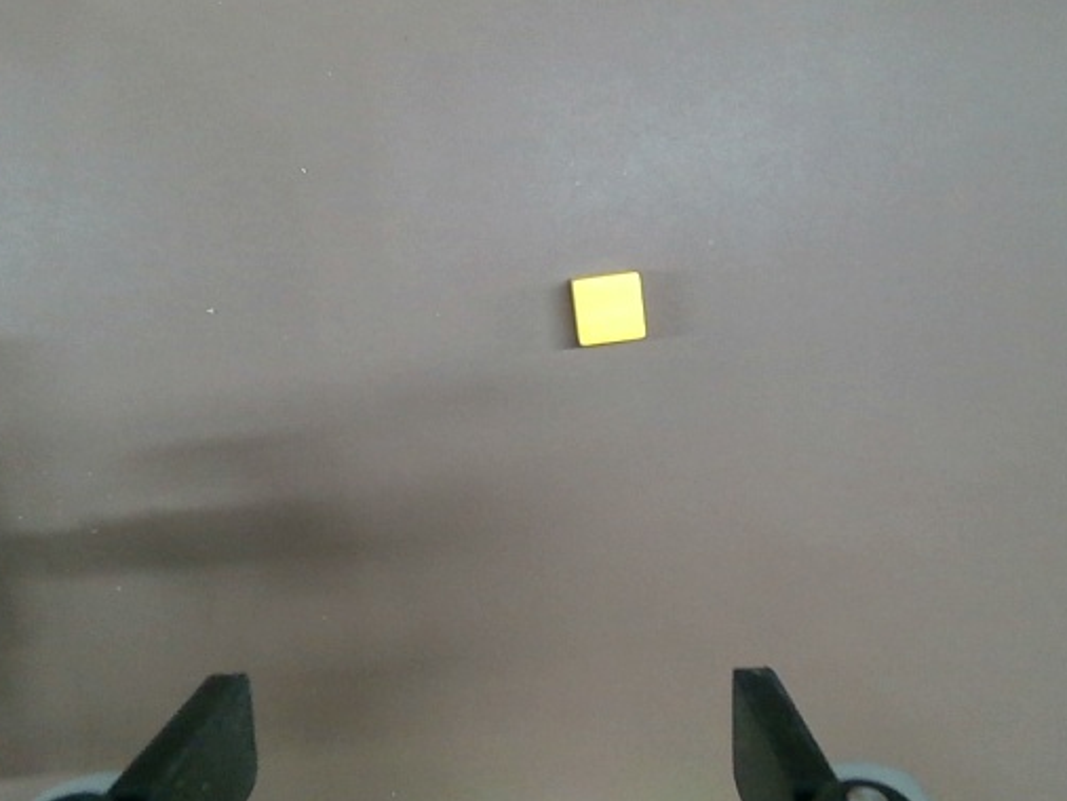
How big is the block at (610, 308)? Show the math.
Actual size ~ 5.4 cm
Endpoints: (574, 313), (644, 305)
Size in the image = sqrt((644 - 574)**2 + (313 - 305)**2) = 70 px
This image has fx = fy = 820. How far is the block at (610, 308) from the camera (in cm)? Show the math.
Distance from the camera = focal length * actual size / size in the image = 820 * 5.4 / 70 = 63.3 cm
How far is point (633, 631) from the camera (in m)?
0.705
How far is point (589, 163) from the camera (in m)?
0.641
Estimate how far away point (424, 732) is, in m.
0.723
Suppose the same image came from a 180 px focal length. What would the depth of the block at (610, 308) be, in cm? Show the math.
Distance from the camera = focal length * actual size / size in the image = 180 * 5.4 / 70 = 13.9 cm
